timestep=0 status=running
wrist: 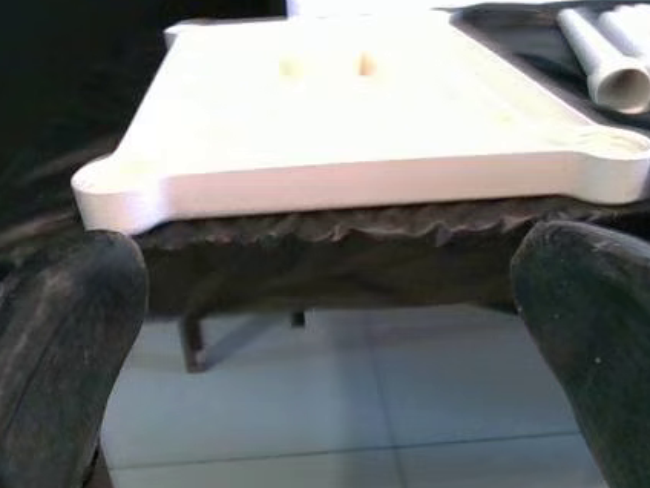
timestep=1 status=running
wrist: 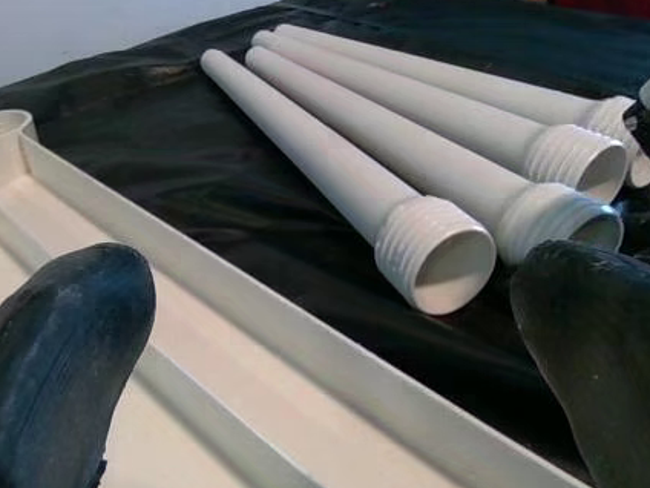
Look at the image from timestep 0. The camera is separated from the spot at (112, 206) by 390 mm.
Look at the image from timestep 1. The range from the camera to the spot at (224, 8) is 765 mm.
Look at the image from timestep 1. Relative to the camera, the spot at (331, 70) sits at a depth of 499 mm.
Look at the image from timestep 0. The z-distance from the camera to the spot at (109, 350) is 86 mm.
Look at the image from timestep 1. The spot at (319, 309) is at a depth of 288 mm.
